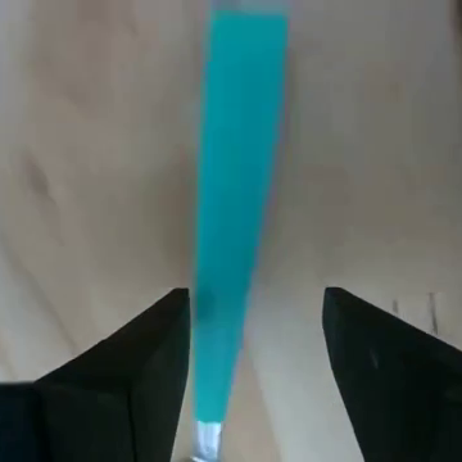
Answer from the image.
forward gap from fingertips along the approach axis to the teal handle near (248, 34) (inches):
0.7
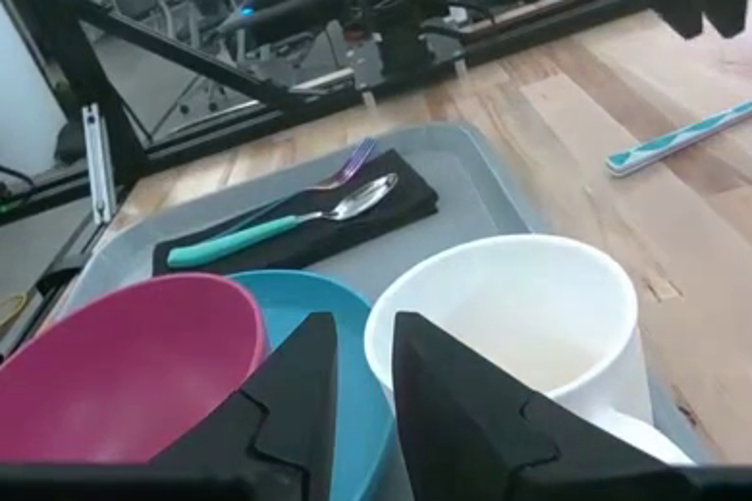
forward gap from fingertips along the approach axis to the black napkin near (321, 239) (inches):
13.3
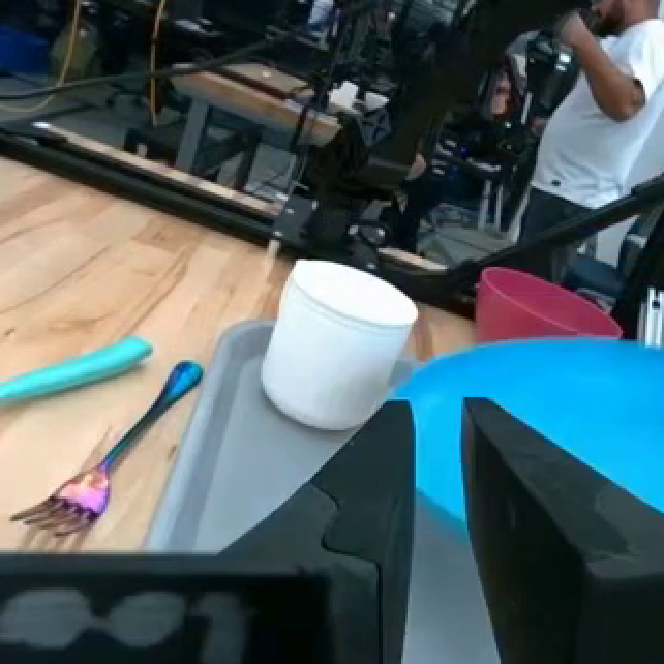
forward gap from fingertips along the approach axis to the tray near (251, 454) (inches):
9.7
